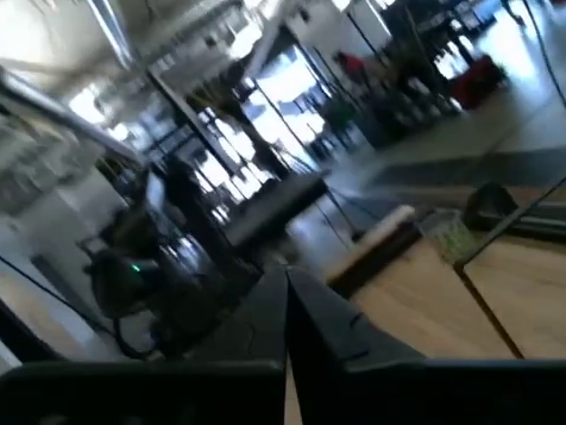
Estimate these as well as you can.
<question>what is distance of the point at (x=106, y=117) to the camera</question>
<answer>429.2 cm from the camera.</answer>
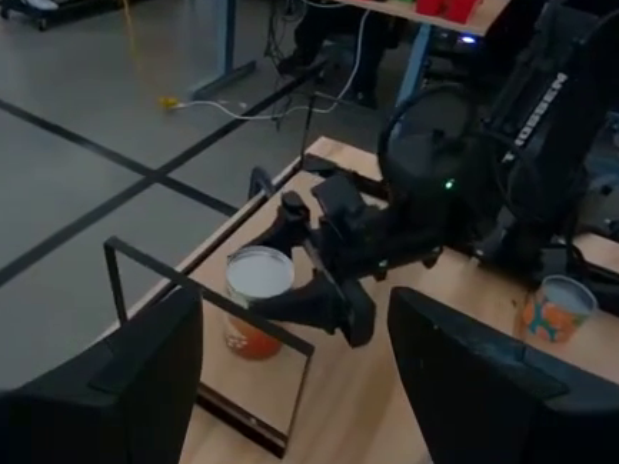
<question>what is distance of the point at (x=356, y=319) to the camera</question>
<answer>39.1 cm from the camera.</answer>
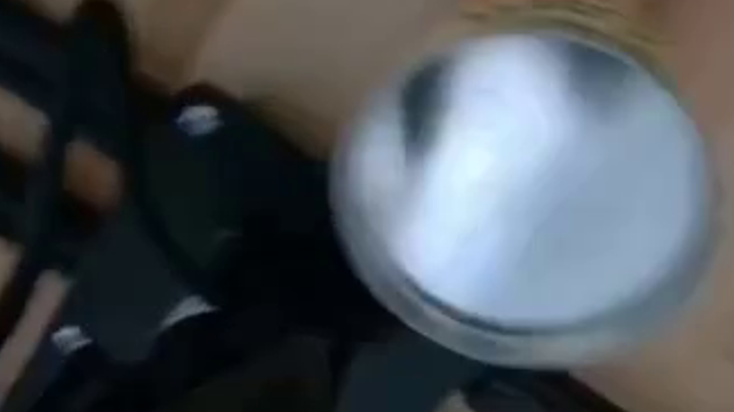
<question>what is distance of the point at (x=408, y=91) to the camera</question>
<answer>12.9 cm from the camera.</answer>
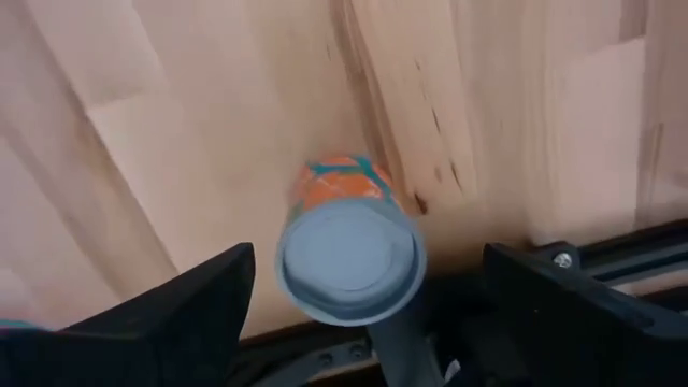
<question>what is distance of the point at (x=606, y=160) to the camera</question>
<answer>20.1 cm from the camera.</answer>
